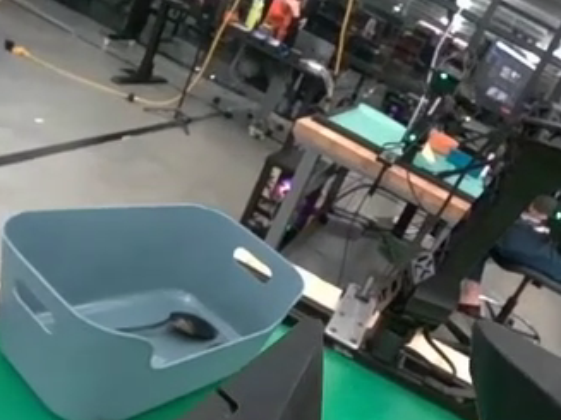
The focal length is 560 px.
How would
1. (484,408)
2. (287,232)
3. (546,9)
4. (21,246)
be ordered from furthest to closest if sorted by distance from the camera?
(546,9) > (287,232) > (21,246) > (484,408)

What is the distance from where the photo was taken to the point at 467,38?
14.908ft

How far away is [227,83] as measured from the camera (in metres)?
4.611

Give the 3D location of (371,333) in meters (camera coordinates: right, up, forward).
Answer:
(0.123, -0.167, 0.735)

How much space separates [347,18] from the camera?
4348 mm

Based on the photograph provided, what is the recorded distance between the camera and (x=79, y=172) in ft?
9.123

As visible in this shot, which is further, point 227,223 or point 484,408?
point 227,223

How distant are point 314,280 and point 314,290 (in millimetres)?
34

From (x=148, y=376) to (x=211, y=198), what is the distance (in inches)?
105.80

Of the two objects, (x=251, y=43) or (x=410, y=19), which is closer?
(x=251, y=43)

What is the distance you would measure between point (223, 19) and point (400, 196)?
228.5cm

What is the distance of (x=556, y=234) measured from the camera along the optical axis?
206.0 cm

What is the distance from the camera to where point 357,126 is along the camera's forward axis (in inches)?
90.71

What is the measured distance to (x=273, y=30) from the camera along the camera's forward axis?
149.66 inches

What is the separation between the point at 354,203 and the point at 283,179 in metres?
0.837

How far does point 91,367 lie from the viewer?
43.3 cm

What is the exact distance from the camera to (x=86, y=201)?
100.19 inches

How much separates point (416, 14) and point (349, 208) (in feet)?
6.958

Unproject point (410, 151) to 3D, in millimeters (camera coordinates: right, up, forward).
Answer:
(504, 224, 2115)

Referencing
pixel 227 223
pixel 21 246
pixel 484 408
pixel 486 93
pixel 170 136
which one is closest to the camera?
pixel 484 408

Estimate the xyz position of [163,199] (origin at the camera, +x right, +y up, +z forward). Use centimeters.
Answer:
(-57.0, 4.7, 285.9)

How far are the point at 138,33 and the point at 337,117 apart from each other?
3433 mm

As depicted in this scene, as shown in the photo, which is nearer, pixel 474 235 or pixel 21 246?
pixel 21 246
